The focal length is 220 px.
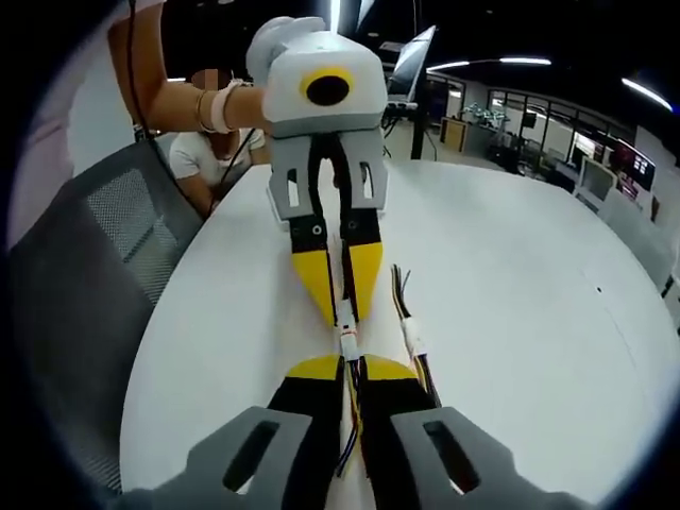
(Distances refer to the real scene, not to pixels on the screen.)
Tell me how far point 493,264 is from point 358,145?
0.21m

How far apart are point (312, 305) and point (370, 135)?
0.465ft

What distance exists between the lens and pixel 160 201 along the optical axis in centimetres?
23.0

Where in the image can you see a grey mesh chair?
(96, 276)

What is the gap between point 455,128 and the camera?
3.70 meters

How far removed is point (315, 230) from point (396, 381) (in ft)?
0.31

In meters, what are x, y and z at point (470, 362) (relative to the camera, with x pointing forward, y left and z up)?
(0.139, -0.095, -0.081)

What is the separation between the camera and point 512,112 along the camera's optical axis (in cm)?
322.3

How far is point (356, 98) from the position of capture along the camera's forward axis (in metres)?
0.10

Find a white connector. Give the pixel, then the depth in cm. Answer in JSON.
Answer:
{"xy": [412, 340], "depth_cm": 15.8}

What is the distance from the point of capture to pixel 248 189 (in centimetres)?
38.7

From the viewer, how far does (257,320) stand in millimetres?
171

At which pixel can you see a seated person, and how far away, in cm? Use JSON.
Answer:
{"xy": [207, 159], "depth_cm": 58.4}

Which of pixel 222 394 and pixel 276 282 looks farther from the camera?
pixel 276 282

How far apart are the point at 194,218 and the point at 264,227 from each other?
12.8 cm

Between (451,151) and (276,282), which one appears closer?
(276,282)

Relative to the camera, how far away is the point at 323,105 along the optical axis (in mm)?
106

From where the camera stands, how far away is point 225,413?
107 millimetres

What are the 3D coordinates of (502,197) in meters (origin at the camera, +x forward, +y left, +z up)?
(0.396, -0.345, 0.135)

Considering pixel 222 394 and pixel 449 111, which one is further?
pixel 449 111
